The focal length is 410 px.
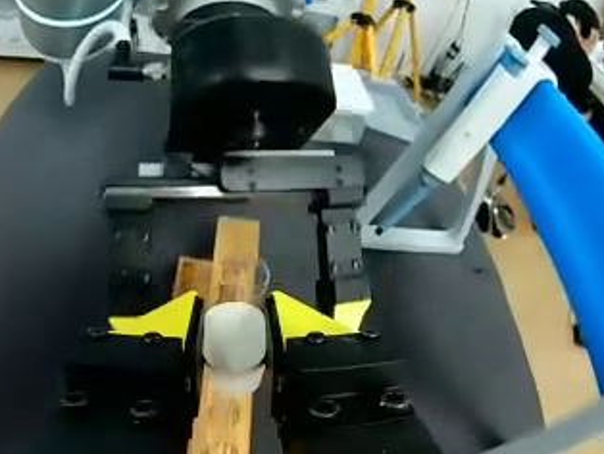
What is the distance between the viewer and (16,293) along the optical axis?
31.9cm

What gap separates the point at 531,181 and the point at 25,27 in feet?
1.329

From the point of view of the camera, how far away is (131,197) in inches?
7.15

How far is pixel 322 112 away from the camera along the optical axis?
15.9 centimetres

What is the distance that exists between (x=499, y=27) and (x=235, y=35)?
9.435 ft

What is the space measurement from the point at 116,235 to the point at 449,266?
40.4 cm

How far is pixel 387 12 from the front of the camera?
5.940 feet

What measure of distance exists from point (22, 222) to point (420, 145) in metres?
0.423

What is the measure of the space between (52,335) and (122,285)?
20.2 centimetres

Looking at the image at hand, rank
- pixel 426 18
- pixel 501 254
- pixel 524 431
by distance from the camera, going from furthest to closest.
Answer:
1. pixel 426 18
2. pixel 501 254
3. pixel 524 431

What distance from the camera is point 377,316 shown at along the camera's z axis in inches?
16.30

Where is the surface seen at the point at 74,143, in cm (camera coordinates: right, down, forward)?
(-29.6, -10.2, 46.2)

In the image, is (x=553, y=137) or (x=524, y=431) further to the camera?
(x=524, y=431)

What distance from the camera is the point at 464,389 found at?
1.230ft

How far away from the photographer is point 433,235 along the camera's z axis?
0.488m

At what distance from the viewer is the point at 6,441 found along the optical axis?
23.4 cm

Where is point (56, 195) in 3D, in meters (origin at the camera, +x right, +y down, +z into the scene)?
(-0.279, -0.027, 0.405)

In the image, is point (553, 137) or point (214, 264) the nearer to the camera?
point (553, 137)

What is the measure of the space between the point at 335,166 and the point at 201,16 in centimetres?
10.4

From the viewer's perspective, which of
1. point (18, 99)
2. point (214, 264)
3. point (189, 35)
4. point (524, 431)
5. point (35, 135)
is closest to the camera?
point (189, 35)

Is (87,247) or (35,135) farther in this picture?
(35,135)

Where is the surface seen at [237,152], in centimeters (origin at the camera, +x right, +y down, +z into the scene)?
(-3.1, -3.5, 19.1)

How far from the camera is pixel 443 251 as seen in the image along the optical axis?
0.490 m
